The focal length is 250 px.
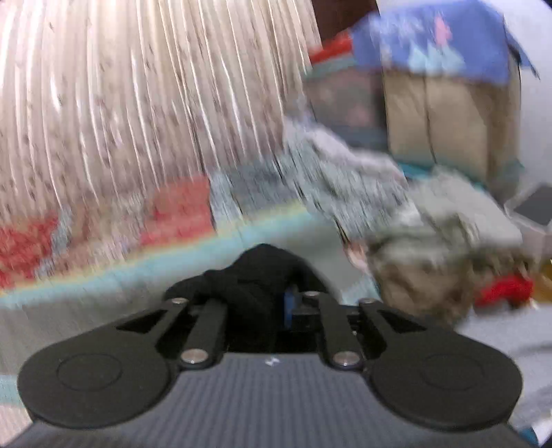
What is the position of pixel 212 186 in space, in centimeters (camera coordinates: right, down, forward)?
(-20.5, -13.3, 93.1)

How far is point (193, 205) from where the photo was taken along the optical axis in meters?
0.830

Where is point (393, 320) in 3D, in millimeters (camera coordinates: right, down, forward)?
(42, 33, 76)

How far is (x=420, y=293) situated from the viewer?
11.62 inches

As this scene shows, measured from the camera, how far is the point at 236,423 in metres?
0.037

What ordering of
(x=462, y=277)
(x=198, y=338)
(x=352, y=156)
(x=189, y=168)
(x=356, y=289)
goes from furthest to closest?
(x=189, y=168) → (x=352, y=156) → (x=356, y=289) → (x=462, y=277) → (x=198, y=338)

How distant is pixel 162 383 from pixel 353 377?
0.042 meters

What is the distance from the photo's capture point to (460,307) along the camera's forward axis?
9.96 inches

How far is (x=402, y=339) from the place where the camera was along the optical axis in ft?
0.194

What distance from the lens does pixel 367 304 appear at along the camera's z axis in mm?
86

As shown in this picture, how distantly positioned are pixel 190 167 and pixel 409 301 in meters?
1.033

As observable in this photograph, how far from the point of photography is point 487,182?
38.1 centimetres

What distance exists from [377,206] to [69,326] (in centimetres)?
77.9

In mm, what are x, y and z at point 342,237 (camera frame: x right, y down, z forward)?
(177, 37, 604)

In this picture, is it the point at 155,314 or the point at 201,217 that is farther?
the point at 201,217

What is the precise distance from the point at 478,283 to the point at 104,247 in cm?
89.6

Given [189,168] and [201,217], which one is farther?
[189,168]

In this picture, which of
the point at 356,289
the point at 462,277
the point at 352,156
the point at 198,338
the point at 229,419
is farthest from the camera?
the point at 352,156

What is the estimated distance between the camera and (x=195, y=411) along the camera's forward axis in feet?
0.126

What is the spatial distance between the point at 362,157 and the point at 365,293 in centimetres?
42.7

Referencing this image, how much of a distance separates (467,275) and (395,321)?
265mm

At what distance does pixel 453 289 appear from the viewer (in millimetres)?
258

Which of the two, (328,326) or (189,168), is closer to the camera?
(328,326)
